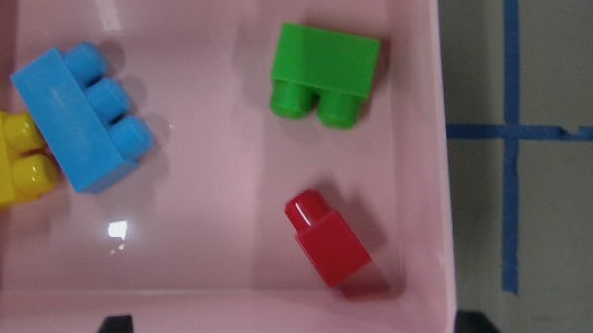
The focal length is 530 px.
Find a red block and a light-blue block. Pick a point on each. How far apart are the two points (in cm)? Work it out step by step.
Red block: at (333, 248), depth ≈ 32.1 cm
Light-blue block: at (77, 107), depth ≈ 34.7 cm
Offset across the image ≈ 18.7 cm
Depth offset = 34.7 − 32.1 = 2.6 cm
Straight-line distance = √(offset across the image² + depth offset²) = √(18.7² + 2.6²) = 18.9 cm
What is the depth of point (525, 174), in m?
0.342
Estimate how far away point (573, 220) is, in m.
0.335
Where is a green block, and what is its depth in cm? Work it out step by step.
Location: (323, 63)
Edges: (274, 66), (371, 86)
Span in pixels = √((371 − 274)² + (86 − 66)²) = 99 px
Actual span ≈ 6.2 cm
Distance from the camera = focal length × actual span / span in pixels = 530 × 6.2 / 99 = 33.2 cm
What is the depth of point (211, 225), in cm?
36.1
